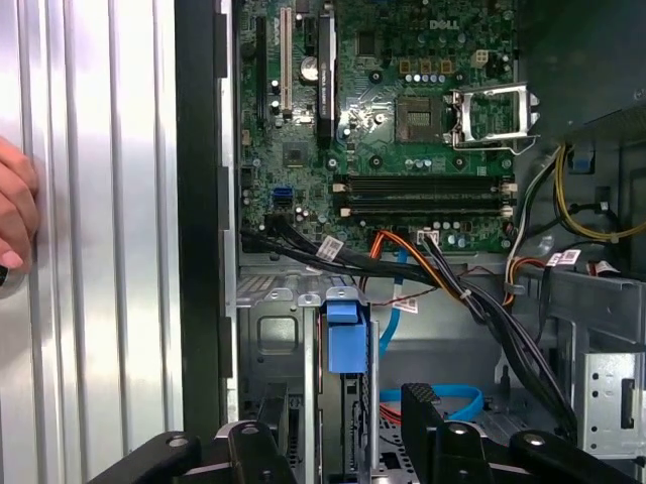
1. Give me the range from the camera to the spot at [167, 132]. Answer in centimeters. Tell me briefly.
About 36.5 cm from the camera.
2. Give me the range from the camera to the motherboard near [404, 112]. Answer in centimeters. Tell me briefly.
About 35.2 cm from the camera.
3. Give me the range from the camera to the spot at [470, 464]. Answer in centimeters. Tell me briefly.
About 9.5 cm from the camera.
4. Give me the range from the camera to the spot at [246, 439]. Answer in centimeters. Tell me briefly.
About 10.5 cm from the camera.
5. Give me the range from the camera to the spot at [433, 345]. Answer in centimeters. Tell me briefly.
About 38.0 cm from the camera.
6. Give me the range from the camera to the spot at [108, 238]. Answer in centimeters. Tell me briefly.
About 36.7 cm from the camera.
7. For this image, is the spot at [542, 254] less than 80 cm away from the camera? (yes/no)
yes
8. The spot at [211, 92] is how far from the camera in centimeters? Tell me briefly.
It's about 19.3 cm away.
